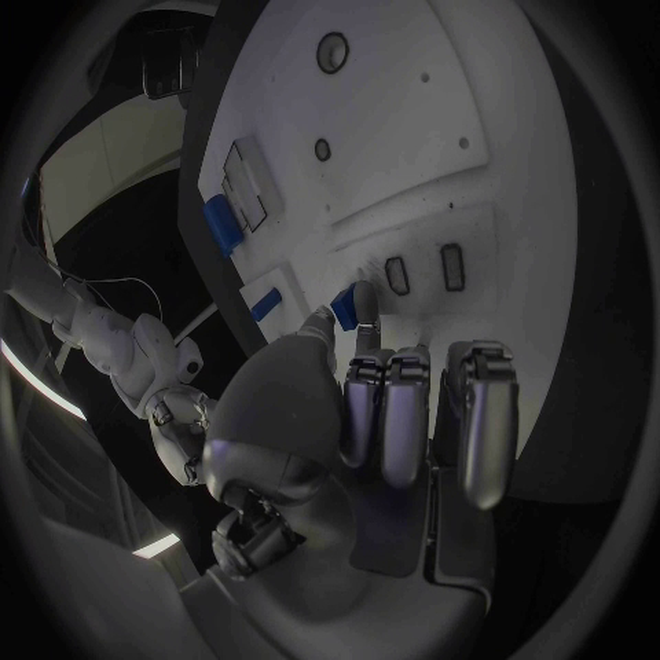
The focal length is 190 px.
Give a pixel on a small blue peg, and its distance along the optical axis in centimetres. <344, 310>, 13 cm
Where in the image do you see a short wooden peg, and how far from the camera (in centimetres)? I don't see the short wooden peg anywhere in the frame.
